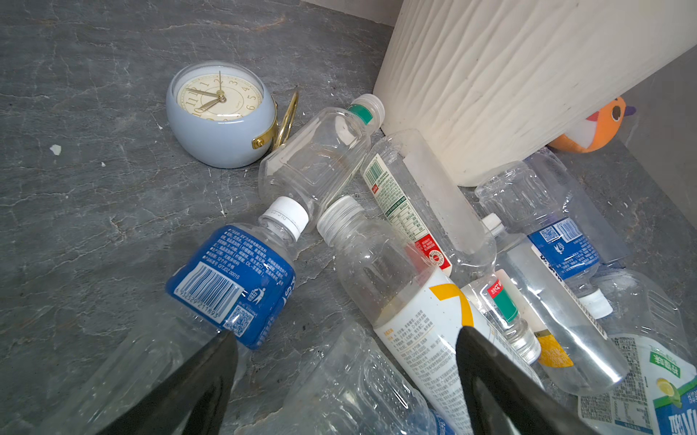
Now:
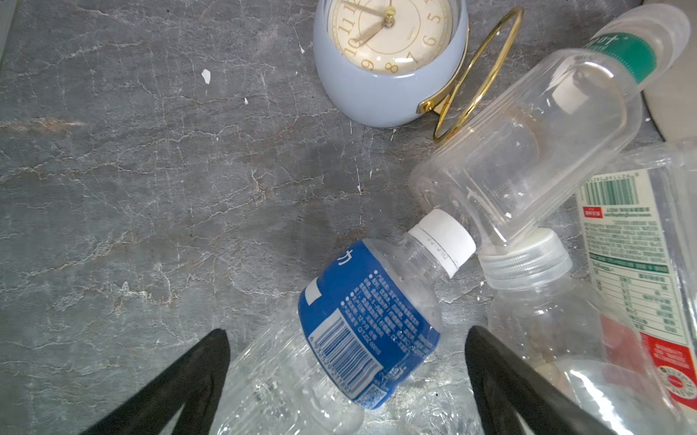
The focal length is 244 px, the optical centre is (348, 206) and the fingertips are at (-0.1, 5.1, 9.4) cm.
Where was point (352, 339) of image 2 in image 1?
[214, 275]
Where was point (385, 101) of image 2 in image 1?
[227, 140]
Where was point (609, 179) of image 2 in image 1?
[371, 166]
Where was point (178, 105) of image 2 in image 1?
[15, 174]
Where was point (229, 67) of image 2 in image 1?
[84, 141]
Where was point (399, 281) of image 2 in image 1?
[248, 230]
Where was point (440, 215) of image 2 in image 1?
[279, 199]
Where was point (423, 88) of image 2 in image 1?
[252, 130]
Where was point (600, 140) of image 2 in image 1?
[354, 145]
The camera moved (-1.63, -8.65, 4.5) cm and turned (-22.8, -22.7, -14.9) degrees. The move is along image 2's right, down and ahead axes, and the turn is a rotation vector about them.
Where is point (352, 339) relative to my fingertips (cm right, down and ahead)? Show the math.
In image 1: (214, 275)
Lens distortion: small
With the camera's turn undone = (214, 275) rotated by (22.8, 22.7, 14.9) degrees = (323, 153)
Disparity in y = 153 - 339 = -186 px
Pixels from centre = 153 - 206 = -53 px
Depth = (focal length · move down - pixels from centre · move ahead) / disparity = (244 · (-8.65) - (-53) · 4.5) / (-186) = (-2110.6 - (-238.5)) / (-186) = -1872.1 / (-186) = 10.1 cm
Right of the camera ≈ 0.2 cm
Down from the camera ≈ 5.2 cm
From the fingertips = (right, down, depth) - fingertips = (0.2, 5.2, 10.1) - (-0.1, 5.1, 9.4) = (0.3, 0.1, 0.7) cm
If I closed now, would that point be between the fingertips? maybe
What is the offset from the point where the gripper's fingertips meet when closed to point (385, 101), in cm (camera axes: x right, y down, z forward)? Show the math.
In image 1: (227, 140)
Lens distortion: small
With the camera's turn undone = (227, 140) rotated by (22.8, 22.7, 14.9) degrees = (355, 8)
Disparity in y = 8 - 101 = -93 px
Pixels from centre = 8 - 206 = -198 px
Depth = (focal length · move down - pixels from centre · move ahead) / disparity = (244 · (-8.65) - (-198) · 4.5) / (-93) = (-2110.6 - (-891)) / (-93) = -1219.6 / (-93) = 13.1 cm
Right of the camera ≈ 2.0 cm
Down from the camera ≈ -5.3 cm
From the fingertips = (right, down, depth) - fingertips = (2.0, -5.3, 13.1) - (-0.1, 5.1, 9.4) = (2.1, -10.4, 3.7) cm
If I closed now, would that point be between the fingertips? no
